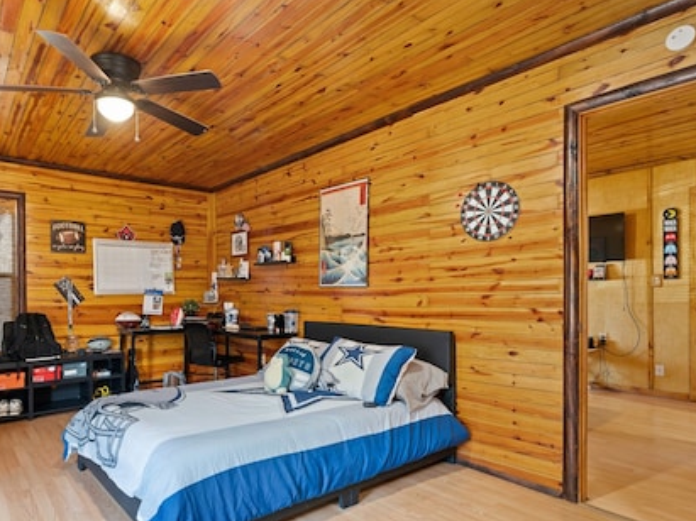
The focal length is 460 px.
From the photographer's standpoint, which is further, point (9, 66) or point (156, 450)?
point (9, 66)

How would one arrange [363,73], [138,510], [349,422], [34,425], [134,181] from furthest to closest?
[134,181]
[34,425]
[363,73]
[349,422]
[138,510]

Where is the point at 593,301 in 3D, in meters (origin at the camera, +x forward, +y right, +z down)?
(6.18, 2.96, 0.55)

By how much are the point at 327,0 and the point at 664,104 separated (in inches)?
116

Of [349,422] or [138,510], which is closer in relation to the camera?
[138,510]

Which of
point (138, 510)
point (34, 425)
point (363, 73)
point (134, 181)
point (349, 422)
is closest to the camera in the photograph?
point (138, 510)

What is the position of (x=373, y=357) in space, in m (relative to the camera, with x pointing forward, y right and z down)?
(3.17, 0.16, 0.67)

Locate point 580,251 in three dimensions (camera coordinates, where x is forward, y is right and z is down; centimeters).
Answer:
(295, 133, -4)

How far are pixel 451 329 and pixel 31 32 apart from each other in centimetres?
319

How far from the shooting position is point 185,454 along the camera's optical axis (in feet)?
6.34

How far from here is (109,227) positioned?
5019 mm

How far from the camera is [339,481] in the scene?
2.46 meters

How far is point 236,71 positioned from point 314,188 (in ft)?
5.76

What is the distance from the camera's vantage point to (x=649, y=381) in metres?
5.71

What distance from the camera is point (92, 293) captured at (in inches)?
190

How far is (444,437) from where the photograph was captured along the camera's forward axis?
3.14 metres

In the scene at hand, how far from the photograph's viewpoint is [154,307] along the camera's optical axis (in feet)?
17.3

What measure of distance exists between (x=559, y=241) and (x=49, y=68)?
10.8 ft

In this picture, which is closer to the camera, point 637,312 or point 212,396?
point 212,396

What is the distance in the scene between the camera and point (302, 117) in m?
3.83

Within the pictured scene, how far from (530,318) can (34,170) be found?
4.82 m

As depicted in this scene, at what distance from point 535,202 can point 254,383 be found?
2.27m

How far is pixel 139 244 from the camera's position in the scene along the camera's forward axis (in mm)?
5258
